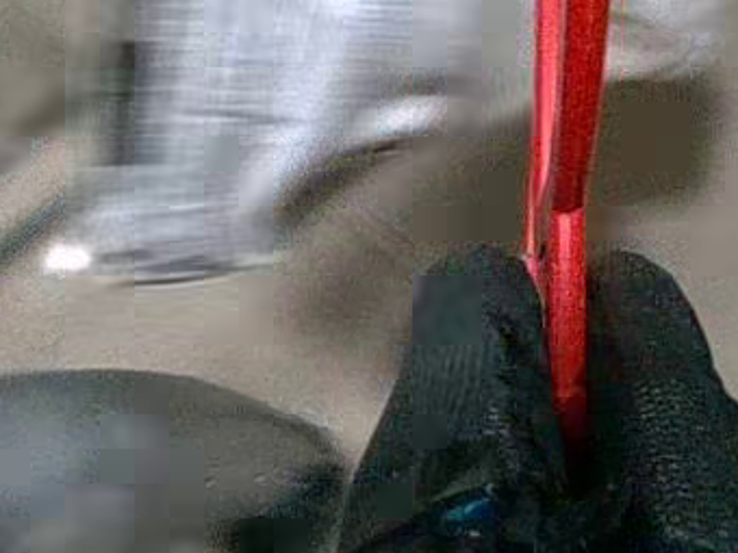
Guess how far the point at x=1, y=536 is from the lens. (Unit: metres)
Somewhere near 0.365 m.
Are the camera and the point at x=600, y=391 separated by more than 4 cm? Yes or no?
yes
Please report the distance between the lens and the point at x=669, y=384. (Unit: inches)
2.6 in or so.
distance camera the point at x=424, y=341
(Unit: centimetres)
7.3 cm.
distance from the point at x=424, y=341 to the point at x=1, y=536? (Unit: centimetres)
Looks like 33.9 cm.
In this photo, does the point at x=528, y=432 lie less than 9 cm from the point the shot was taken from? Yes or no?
yes
